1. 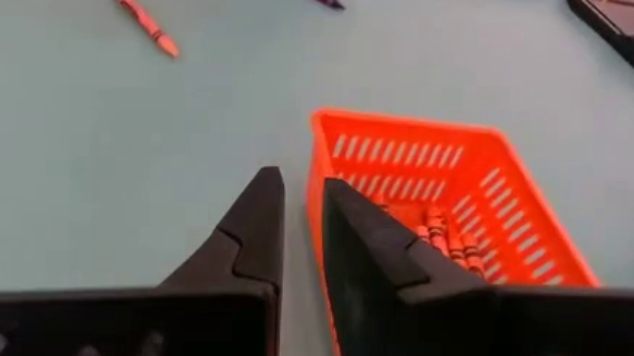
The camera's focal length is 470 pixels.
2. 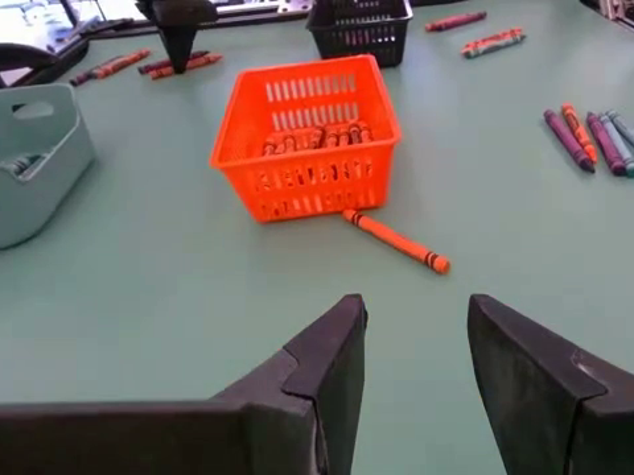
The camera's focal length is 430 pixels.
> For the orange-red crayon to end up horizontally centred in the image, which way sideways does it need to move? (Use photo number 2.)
left
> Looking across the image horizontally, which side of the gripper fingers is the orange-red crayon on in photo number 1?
left
